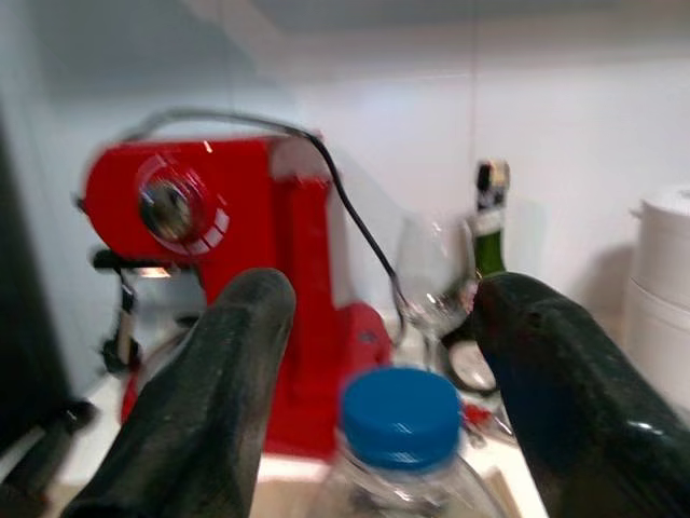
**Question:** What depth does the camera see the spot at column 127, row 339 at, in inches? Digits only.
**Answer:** 16.6

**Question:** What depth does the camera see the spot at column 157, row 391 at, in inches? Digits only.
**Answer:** 2.3

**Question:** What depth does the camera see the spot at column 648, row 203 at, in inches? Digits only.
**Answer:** 14.7

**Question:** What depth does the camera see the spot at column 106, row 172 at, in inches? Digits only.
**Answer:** 13.6

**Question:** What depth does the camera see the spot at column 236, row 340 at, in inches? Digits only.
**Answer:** 2.6

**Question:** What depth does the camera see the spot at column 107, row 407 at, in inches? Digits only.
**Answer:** 18.6

